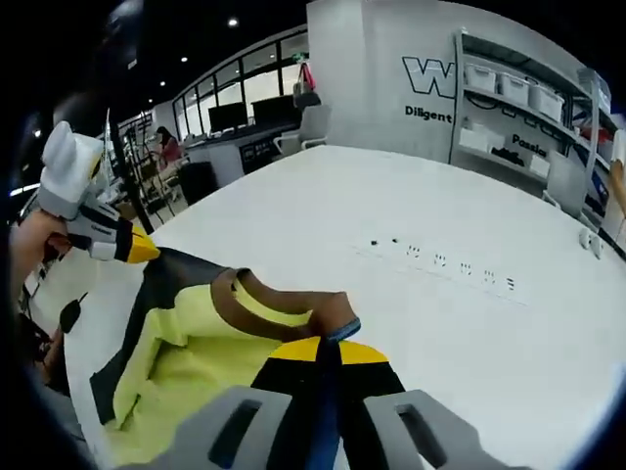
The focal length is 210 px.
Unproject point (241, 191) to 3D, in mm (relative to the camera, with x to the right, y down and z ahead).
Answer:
(-218, -142, 502)

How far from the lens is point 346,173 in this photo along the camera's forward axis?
54.6 cm

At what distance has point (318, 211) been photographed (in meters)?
0.38

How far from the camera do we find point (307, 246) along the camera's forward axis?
30.3 cm

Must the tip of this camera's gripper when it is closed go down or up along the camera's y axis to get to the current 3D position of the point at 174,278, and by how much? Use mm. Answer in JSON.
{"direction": "up", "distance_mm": 23}

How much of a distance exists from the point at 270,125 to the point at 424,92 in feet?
6.04

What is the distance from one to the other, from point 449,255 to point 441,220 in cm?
9.9

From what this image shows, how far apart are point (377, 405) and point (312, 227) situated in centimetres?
30.4

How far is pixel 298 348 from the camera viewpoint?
0.10 m

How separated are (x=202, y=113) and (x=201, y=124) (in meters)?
0.34

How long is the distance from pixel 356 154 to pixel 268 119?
9.887 ft

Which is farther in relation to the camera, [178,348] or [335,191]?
[335,191]

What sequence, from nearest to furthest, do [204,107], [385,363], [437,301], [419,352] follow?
[385,363] → [419,352] → [437,301] → [204,107]

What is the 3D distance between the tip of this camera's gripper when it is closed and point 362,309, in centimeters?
9.1

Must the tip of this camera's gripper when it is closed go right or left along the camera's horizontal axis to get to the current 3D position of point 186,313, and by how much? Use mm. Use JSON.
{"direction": "left", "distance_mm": 131}

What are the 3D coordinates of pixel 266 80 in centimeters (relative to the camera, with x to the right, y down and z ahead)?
(-102.4, -294.6, 272.4)

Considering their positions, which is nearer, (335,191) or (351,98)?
(335,191)

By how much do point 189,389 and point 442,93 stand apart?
262.1 cm

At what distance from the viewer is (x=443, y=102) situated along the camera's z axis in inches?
60.59

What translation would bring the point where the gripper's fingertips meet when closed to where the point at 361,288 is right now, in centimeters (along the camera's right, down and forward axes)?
(3.3, -0.5, 10.8)

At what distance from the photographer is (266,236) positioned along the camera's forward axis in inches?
13.02

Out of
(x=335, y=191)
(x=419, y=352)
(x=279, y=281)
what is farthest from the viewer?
(x=335, y=191)

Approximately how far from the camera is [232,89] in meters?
3.10

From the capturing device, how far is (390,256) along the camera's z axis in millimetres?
276

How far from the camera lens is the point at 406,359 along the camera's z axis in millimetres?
162

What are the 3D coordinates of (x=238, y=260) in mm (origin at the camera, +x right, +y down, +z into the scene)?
(-126, 23, 286)

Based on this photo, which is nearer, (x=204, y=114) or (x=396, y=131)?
(x=396, y=131)
